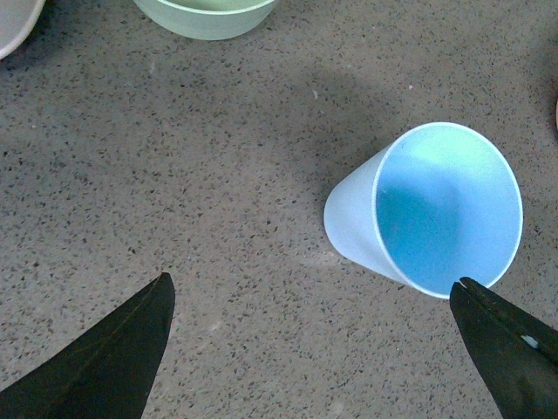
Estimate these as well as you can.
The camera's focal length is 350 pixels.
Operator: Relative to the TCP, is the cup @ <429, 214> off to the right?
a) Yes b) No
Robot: a)
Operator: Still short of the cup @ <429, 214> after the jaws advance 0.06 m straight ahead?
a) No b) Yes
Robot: b)
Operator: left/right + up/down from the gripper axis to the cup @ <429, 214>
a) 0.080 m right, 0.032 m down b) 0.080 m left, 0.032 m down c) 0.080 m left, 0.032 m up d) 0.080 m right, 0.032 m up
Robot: a)
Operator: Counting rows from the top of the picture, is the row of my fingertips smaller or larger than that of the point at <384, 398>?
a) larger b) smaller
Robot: b)
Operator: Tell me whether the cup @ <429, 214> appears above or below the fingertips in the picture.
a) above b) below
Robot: a)
